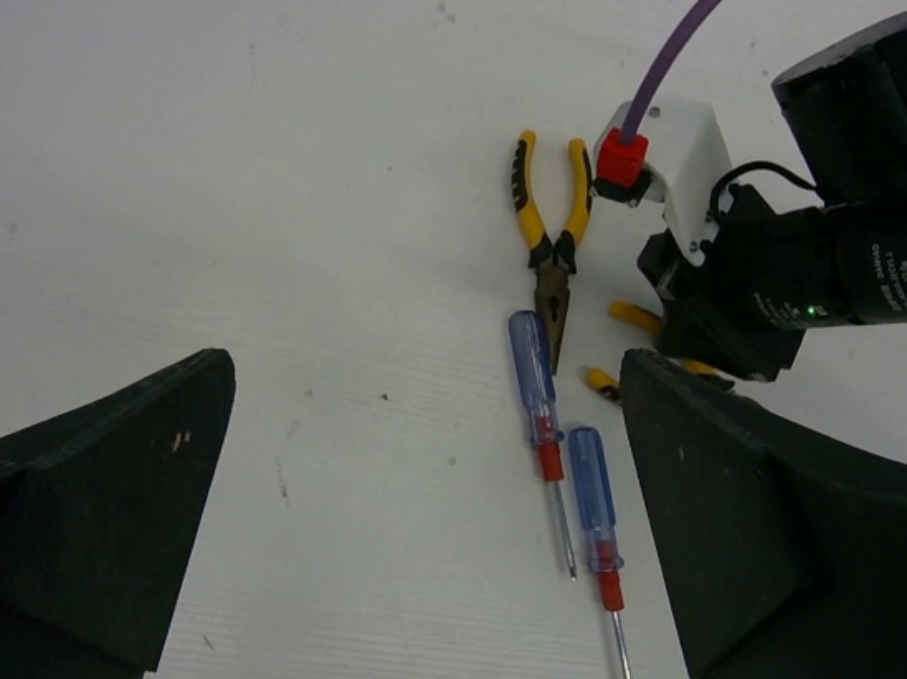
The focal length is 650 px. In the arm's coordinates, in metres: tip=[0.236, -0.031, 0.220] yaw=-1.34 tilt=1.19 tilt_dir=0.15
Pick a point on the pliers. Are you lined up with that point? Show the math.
Pliers: at (550, 261)
Going straight down, the gripper lands at: (360, 435)
Gap right in the image: about 0.116 m
Gap up in the image: about 0.108 m
Image right, in the arm's axes = (cos(yaw), sin(yaw)) = (cos(-1.34), sin(-1.34)) = (0.229, -0.973)
Image up, in the arm's axes = (-sin(yaw), cos(yaw)) = (0.973, 0.229)
Move = gap right * image right + gap up * image up = 0.116 * (0.229, -0.973) + 0.108 * (0.973, 0.229) = (0.132, -0.088) m
Target = tip + move = (0.236, -0.031) + (0.132, -0.088) = (0.368, -0.119) m
Distance to move = sqrt(0.132^2 + (-0.088)^2) = 0.159 m
Lined up (within 0.02 m)? 0.159 >= 0.02, so no
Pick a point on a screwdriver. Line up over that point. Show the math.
Screwdriver: at (529, 339)
Going straight down, the gripper lands at: (360, 435)
Gap right in the image: about 0.099 m
Gap up in the image: about 0.057 m
Image right, in the arm's axes = (cos(yaw), sin(yaw)) = (cos(-1.34), sin(-1.34)) = (0.229, -0.973)
Image up, in the arm's axes = (-sin(yaw), cos(yaw)) = (0.973, 0.229)
Move = gap right * image right + gap up * image up = 0.099 * (0.229, -0.973) + 0.057 * (0.973, 0.229) = (0.078, -0.083) m
Target = tip + move = (0.236, -0.031) + (0.078, -0.083) = (0.314, -0.114) m
Distance to move = sqrt(0.078^2 + (-0.083)^2) = 0.114 m
Lined up before moving (within 0.02 m)? 0.114 >= 0.02, so no
